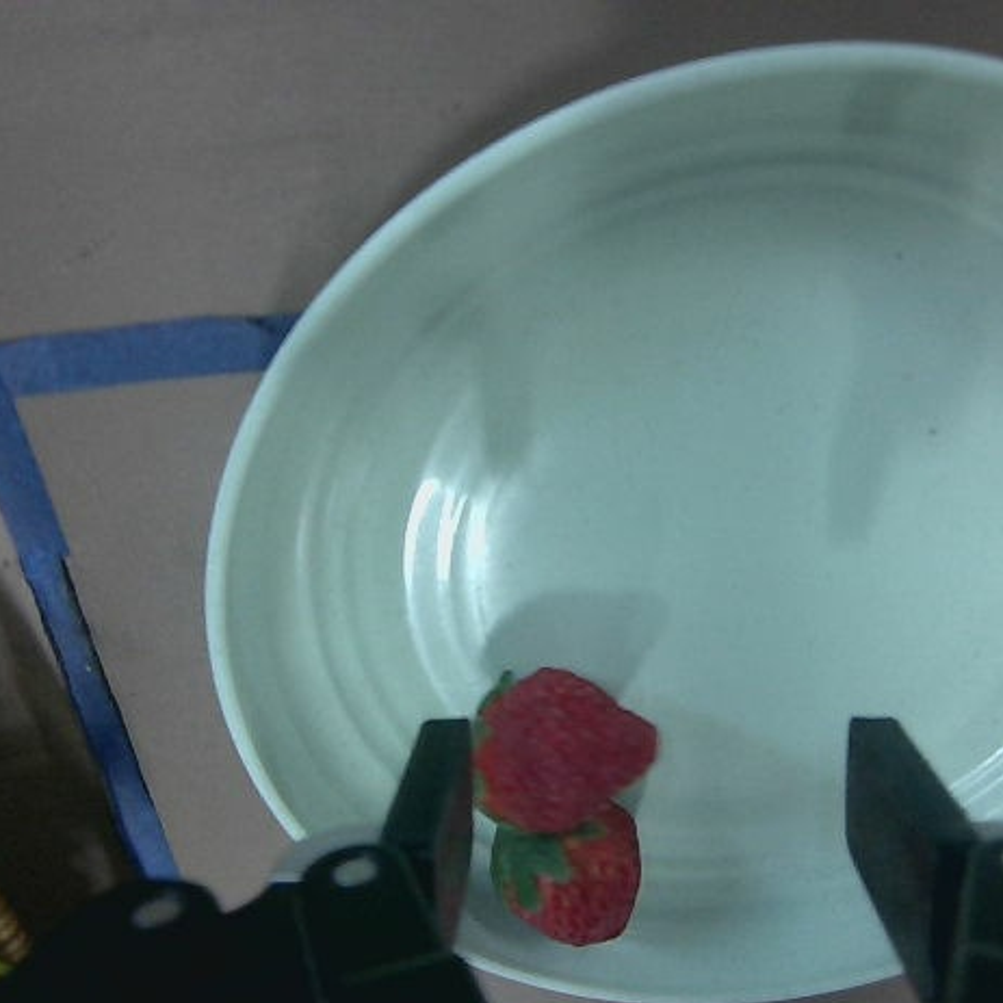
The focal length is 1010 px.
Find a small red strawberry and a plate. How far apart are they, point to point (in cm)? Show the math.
Small red strawberry: at (568, 882), depth ≈ 20.4 cm
Plate: at (804, 388), depth ≈ 17.8 cm
Difference across the image ≈ 10.5 cm
Depth difference = 20.4 − 17.8 = 2.6 cm
Total distance = √(difference across the image² + depth difference²) = √(10.5² + 2.6²) = 10.8 cm
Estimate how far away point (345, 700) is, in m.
0.19
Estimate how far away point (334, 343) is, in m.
0.15
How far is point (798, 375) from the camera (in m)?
0.18
